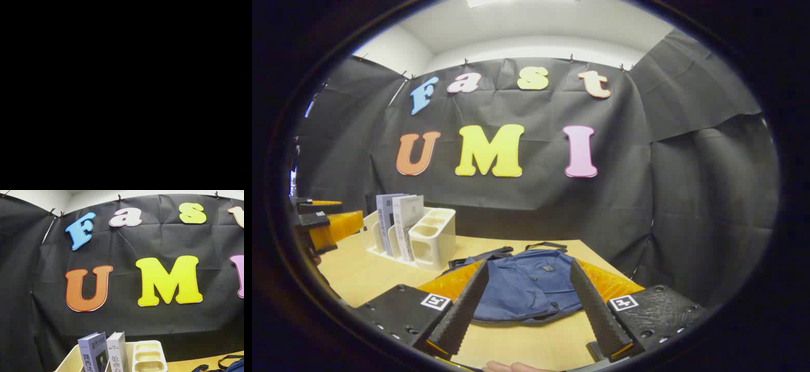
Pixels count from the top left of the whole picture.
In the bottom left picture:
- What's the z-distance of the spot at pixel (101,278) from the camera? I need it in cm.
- Around 85.8 centimeters.
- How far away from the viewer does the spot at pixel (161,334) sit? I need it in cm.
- 68.0 centimeters or so.
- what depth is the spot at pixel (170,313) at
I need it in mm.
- It's roughly 705 millimeters from the lens.
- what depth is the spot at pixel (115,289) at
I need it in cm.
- 81.7 centimeters from the camera.
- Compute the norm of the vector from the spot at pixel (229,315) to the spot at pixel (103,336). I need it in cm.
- 64.0 centimeters or so.
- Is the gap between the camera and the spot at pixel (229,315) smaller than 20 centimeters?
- No.
